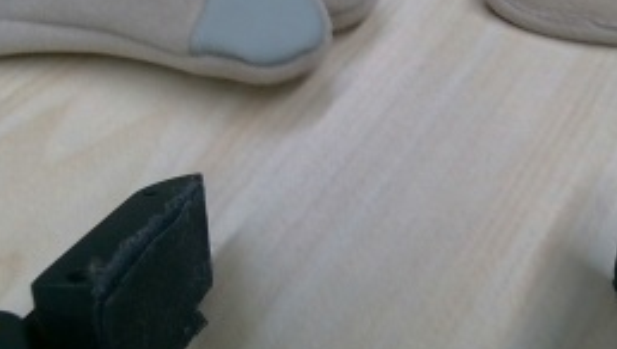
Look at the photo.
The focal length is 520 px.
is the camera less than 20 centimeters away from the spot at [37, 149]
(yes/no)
yes
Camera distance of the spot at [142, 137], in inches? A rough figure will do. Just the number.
5
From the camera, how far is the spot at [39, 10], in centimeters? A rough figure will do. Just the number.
13
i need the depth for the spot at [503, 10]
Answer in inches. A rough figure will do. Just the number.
5
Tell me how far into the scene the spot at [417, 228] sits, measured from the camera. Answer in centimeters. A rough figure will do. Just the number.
11
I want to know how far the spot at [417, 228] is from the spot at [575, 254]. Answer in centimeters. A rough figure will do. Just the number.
3
